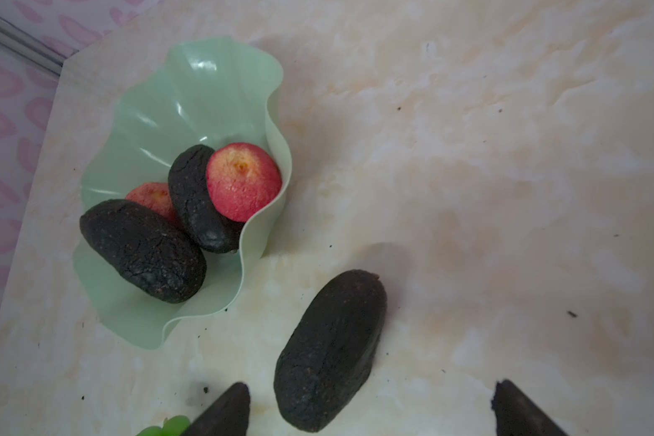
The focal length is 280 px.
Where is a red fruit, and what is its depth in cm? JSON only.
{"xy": [244, 179], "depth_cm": 18.8}
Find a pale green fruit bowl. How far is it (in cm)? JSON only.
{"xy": [208, 98], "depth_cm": 25.6}
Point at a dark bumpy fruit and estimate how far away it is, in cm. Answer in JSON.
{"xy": [322, 371], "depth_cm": 15.2}
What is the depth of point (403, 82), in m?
0.22
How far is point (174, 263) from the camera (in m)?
0.20
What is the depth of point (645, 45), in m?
0.16
